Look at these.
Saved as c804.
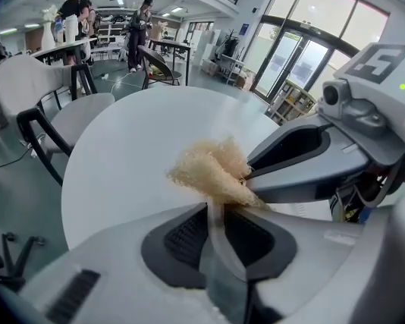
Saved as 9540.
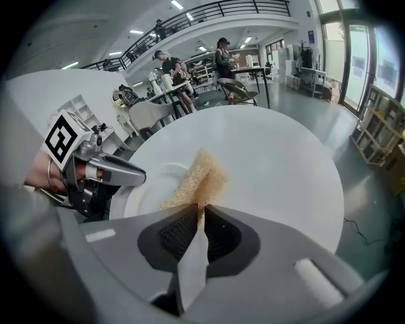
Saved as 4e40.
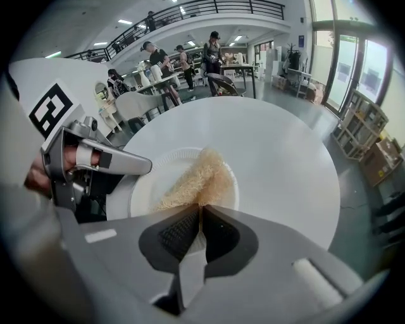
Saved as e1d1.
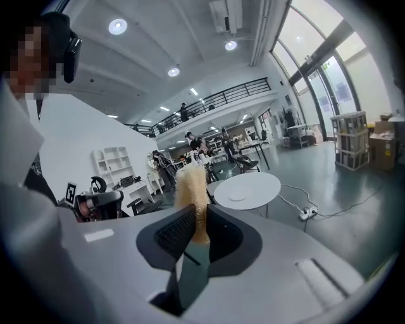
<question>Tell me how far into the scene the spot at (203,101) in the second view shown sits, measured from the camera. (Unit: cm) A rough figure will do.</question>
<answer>277</answer>
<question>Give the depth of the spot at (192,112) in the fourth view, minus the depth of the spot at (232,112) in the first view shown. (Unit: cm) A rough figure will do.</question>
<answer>433</answer>
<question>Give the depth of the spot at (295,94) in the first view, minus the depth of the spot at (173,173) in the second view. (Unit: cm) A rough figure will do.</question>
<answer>128</answer>
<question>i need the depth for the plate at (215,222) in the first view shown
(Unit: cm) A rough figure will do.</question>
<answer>12</answer>
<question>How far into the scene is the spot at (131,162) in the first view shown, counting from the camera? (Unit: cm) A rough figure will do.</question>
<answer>12</answer>
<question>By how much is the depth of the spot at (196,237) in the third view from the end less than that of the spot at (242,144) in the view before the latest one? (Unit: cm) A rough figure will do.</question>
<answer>6</answer>
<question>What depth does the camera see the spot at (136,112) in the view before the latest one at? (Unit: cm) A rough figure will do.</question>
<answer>74</answer>
